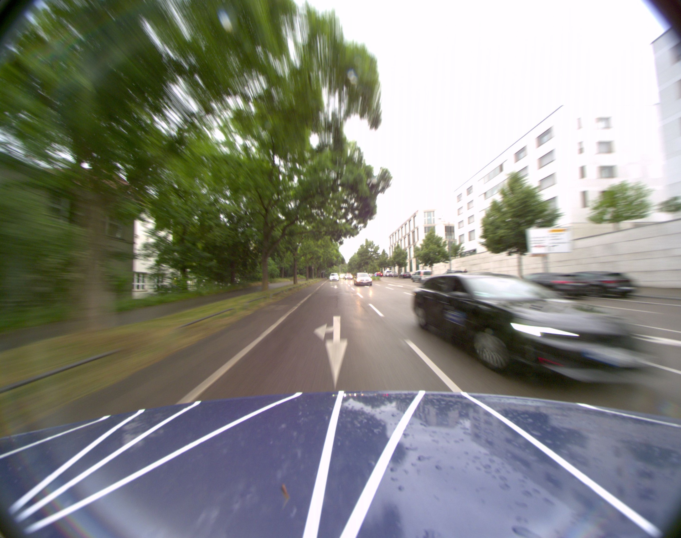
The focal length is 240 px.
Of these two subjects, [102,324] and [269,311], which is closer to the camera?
[102,324]

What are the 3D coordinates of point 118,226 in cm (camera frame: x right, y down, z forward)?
(-1929, -390, 2064)

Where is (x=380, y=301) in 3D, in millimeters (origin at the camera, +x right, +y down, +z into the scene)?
(2064, 1589, 12734)

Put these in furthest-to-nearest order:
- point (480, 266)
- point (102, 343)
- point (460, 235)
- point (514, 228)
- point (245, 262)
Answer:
point (460, 235)
point (480, 266)
point (245, 262)
point (514, 228)
point (102, 343)

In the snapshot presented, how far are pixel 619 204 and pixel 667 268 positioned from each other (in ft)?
55.8

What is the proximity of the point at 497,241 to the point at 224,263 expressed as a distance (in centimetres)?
2385

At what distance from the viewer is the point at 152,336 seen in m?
5.38

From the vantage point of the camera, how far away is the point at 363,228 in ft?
58.8

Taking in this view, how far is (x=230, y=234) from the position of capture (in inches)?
767

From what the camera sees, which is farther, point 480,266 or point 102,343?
point 480,266

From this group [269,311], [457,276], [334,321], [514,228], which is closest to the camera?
[334,321]

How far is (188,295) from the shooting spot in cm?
1459

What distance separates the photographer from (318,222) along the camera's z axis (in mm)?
19090

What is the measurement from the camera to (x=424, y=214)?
62.7 metres

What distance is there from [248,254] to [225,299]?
12.6 metres

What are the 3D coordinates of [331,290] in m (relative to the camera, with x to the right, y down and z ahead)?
(-0.97, 1.67, 21.79)

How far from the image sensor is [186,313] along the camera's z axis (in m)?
9.52

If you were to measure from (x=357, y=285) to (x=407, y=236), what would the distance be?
51942 millimetres

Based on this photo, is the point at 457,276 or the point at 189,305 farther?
the point at 457,276

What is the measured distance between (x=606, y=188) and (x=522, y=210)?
1654cm

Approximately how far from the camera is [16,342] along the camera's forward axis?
19.0 ft

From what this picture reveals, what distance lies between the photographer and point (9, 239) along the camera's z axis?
6804 millimetres

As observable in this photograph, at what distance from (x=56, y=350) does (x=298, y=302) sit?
9.42m
